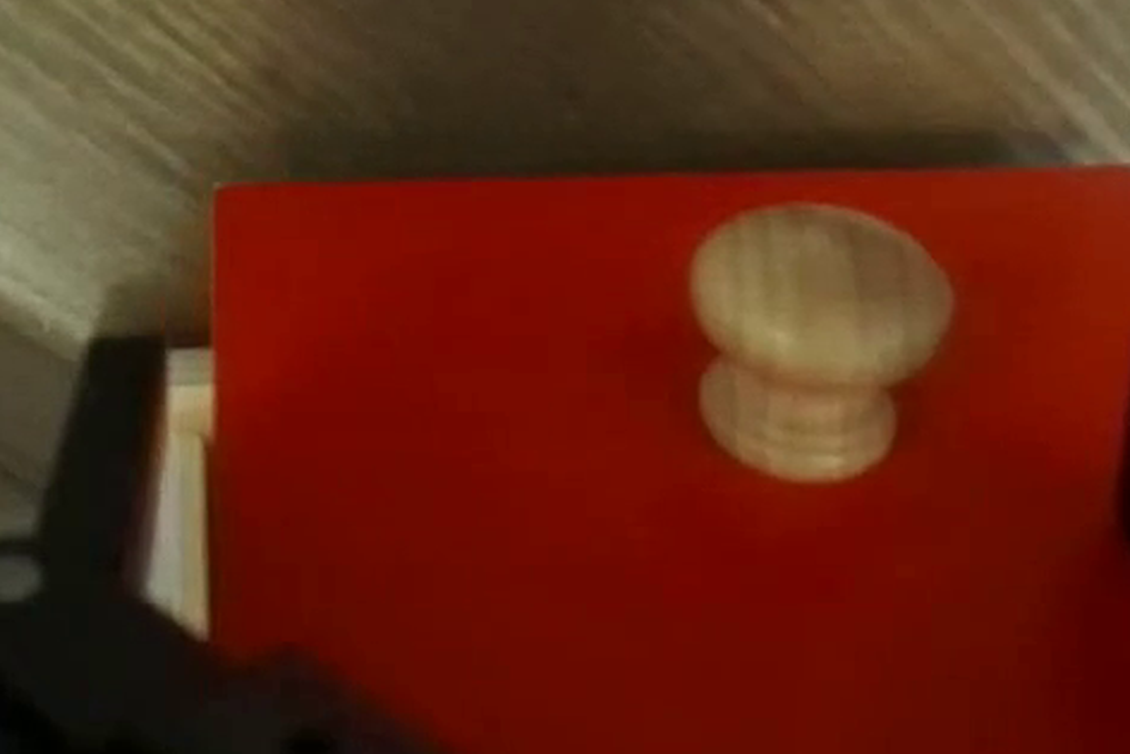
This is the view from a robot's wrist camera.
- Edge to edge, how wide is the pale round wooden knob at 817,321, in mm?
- Just about 22 millimetres.
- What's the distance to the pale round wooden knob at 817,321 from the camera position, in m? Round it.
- Looks like 0.17 metres.
